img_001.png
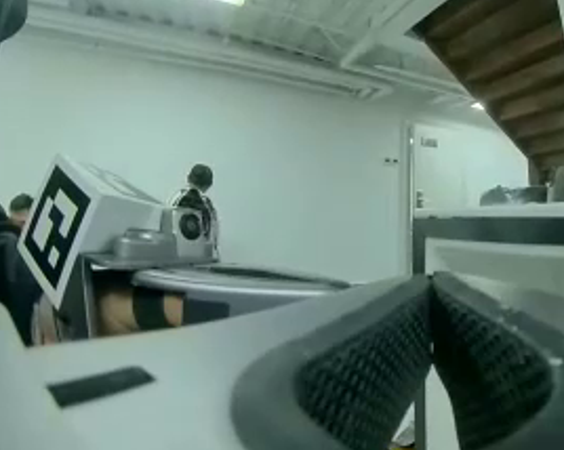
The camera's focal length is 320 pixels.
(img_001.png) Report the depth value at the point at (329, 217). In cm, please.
353

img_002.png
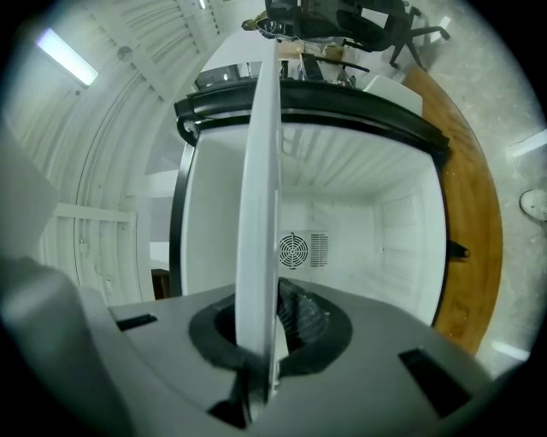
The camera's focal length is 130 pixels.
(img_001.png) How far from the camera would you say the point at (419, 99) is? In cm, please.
352

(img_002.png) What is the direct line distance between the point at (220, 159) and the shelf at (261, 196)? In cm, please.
18

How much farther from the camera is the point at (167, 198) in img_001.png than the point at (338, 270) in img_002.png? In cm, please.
289

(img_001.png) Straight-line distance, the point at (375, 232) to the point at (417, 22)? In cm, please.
238

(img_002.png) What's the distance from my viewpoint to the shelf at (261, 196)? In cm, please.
7

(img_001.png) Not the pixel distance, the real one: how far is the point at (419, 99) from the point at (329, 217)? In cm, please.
187

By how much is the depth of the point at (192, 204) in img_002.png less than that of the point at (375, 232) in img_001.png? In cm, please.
349

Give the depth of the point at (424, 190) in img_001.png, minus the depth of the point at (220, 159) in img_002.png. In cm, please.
345

